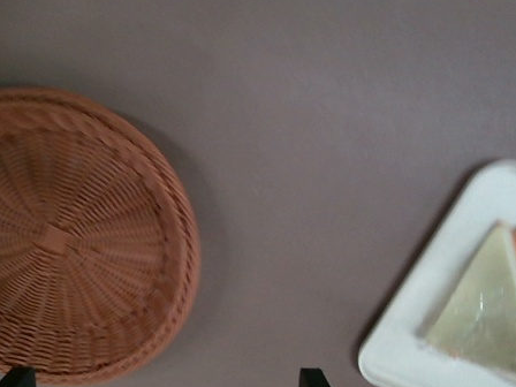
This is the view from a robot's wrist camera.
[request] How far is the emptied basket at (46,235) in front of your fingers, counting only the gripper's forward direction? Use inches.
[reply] 11.5 inches
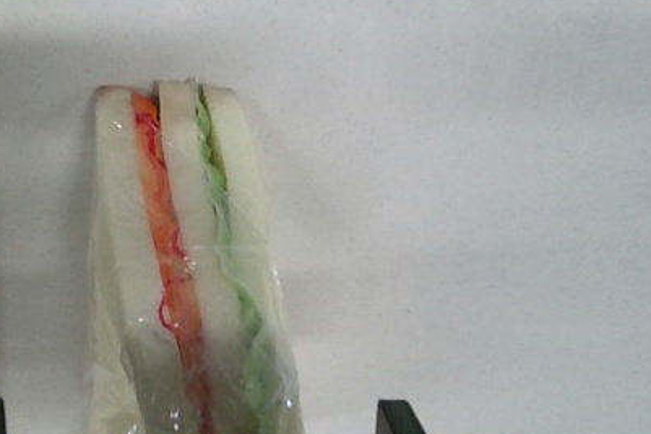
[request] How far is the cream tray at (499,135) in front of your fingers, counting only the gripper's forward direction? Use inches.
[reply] 3.5 inches
